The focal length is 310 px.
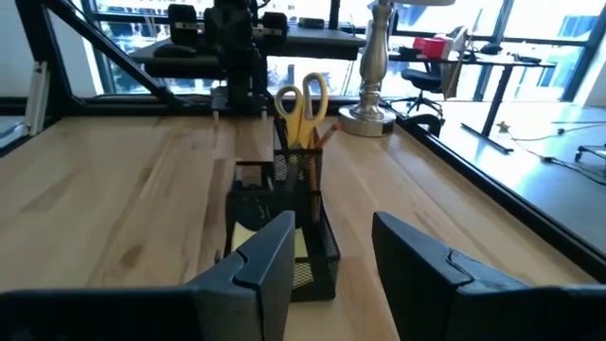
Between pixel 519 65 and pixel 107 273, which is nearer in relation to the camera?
pixel 107 273

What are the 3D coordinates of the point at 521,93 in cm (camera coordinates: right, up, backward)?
(287.7, 106.8, -415.5)

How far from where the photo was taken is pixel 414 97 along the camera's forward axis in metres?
3.571

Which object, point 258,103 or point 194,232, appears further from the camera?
point 258,103

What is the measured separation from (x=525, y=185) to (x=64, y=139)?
277.7 centimetres

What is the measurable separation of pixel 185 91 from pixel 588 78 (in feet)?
17.871

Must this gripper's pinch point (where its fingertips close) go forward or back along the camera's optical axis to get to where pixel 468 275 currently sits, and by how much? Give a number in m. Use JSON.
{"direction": "back", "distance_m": 0.046}

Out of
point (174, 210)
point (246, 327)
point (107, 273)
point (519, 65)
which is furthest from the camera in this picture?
point (519, 65)

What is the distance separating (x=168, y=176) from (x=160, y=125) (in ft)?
0.732

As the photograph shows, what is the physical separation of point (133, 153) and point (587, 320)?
0.572 metres

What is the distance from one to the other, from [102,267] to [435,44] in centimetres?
267.6

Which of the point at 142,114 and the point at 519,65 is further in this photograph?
the point at 519,65

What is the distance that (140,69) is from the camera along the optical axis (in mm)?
629

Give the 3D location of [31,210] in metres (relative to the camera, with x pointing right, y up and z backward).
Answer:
(-0.328, -0.046, -0.359)

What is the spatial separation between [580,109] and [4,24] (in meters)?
6.417

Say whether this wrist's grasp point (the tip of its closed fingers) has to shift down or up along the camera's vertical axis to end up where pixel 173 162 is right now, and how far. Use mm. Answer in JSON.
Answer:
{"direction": "up", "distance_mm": 33}

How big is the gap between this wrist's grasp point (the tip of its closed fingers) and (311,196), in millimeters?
233

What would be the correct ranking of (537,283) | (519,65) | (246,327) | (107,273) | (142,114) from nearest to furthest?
(246,327) → (107,273) → (537,283) → (142,114) → (519,65)

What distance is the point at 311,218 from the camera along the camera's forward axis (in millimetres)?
348

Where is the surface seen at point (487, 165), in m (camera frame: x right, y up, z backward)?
(1.515, 0.055, -2.616)

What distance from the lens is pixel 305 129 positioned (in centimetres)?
37.5

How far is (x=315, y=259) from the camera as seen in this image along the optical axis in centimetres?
25.4

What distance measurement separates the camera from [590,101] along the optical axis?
420.3 centimetres

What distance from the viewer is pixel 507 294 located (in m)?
0.046

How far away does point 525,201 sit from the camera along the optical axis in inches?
16.63

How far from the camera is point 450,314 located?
2.38 inches

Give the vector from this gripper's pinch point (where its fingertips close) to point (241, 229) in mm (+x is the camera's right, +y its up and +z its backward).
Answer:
(-84, -44, -225)
